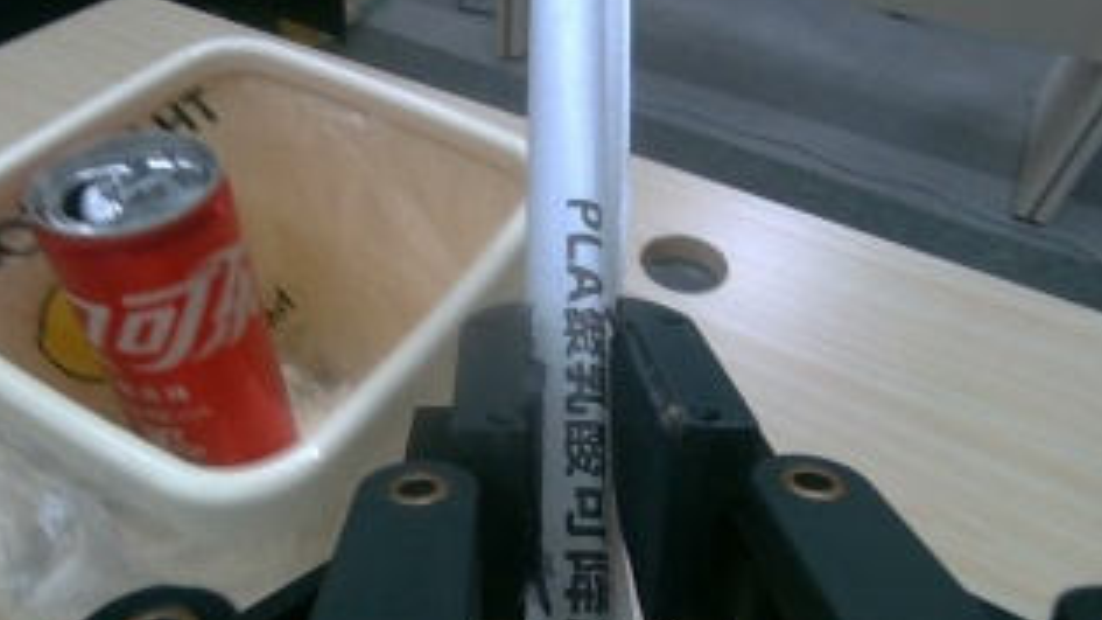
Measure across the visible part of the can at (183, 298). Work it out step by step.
Physical span: about 5.0 cm
Endpoints: (86, 328), (253, 278)
Apparent span = sqrt((253 - 86)^2 + (328 - 278)^2) = 174 px
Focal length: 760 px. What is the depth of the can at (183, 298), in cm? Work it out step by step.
Distance from the camera = focal length * physical span / apparent span = 760 * 5.0 / 174 = 21.8 cm
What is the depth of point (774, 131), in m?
1.686
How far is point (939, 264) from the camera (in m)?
0.439
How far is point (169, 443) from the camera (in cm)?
25.9
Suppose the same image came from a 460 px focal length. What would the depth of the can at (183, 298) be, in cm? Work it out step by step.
Distance from the camera = focal length * physical span / apparent span = 460 * 5.0 / 174 = 13.2 cm
